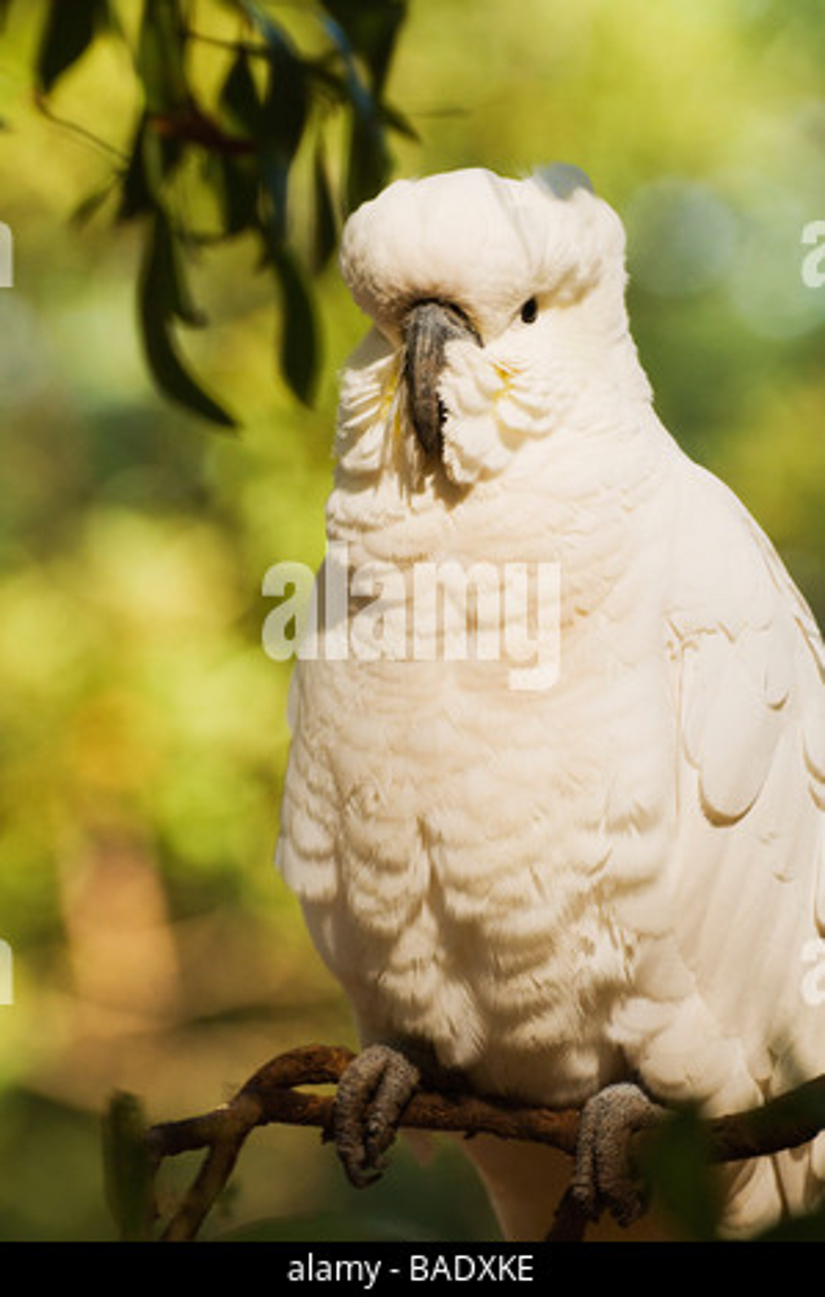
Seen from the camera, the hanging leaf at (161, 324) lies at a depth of 635 mm.
